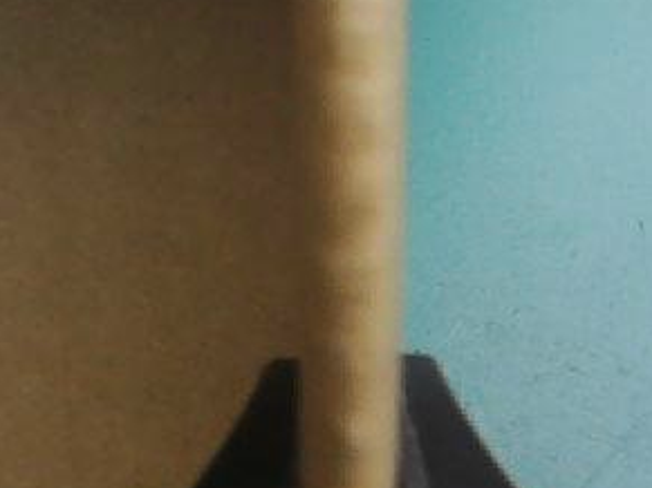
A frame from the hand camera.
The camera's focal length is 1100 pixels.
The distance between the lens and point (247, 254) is 7.0 inches.
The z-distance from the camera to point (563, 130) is 20.9 inches.
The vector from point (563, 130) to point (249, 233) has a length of 15.0 inches.
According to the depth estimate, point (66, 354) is 7.2 inches from the camera.
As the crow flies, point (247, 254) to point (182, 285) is 0.5 inches.
